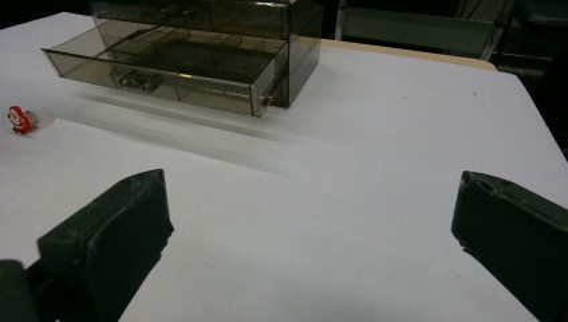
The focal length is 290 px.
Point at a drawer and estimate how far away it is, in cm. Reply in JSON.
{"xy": [216, 70], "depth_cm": 29.5}
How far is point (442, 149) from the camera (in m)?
0.256
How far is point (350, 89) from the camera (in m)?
0.346
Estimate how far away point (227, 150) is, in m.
0.257
